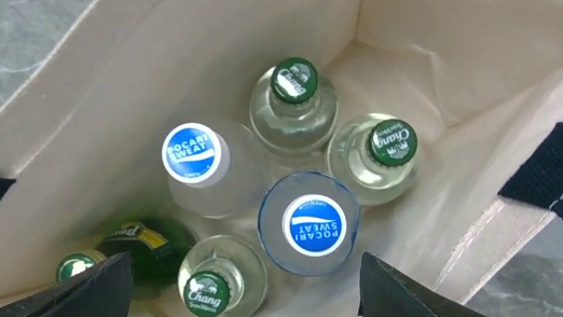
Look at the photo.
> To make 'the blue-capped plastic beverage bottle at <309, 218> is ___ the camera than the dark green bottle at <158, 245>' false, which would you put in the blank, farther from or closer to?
farther from
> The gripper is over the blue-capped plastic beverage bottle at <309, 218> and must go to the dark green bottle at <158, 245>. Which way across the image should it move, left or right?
left
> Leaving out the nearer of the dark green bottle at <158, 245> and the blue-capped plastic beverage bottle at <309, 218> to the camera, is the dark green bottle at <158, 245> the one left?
yes
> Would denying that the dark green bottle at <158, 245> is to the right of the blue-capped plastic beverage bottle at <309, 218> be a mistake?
no
